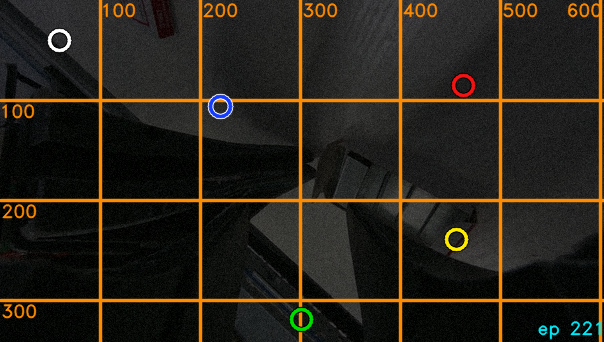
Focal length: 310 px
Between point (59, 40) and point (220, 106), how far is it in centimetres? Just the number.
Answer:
24.4
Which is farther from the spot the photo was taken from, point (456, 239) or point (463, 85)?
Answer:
point (456, 239)
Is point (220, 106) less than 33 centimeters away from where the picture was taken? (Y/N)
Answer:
Y.
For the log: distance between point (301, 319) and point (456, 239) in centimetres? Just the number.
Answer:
24.9
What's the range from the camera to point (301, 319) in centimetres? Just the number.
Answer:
34.3
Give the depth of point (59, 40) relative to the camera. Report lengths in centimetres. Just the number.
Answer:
31.7
